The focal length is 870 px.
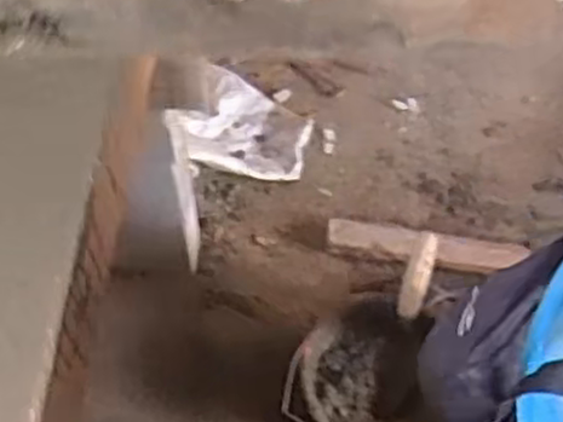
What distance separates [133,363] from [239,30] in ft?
3.185

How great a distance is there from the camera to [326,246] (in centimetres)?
156.5

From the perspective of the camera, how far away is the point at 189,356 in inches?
57.48

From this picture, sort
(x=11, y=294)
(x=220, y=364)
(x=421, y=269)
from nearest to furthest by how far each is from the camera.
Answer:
(x=11, y=294) < (x=421, y=269) < (x=220, y=364)

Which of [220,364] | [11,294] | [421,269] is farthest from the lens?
[220,364]

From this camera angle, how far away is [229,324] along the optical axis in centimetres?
149.1

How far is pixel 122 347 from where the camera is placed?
1443mm

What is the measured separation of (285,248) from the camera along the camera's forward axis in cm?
156.4

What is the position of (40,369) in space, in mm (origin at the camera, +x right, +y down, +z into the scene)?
(-157, 103, 575)

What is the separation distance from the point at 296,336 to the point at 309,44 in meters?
0.965

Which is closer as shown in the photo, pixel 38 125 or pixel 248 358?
pixel 38 125

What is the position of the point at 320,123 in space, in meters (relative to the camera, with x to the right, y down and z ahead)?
(0.073, -0.165, 1.642)

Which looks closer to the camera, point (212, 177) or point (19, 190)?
point (19, 190)

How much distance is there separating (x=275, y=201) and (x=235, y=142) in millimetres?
136

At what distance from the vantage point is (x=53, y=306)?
1.931 ft

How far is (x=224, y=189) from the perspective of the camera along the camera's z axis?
5.272 feet

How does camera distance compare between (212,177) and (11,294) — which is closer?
(11,294)

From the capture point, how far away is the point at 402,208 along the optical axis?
62.80 inches

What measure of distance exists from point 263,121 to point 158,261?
328 mm

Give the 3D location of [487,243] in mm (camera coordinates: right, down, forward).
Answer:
(354, 55, 1514)

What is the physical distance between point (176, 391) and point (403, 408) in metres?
0.367

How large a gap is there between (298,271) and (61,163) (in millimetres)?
958

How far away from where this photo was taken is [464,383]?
0.817m
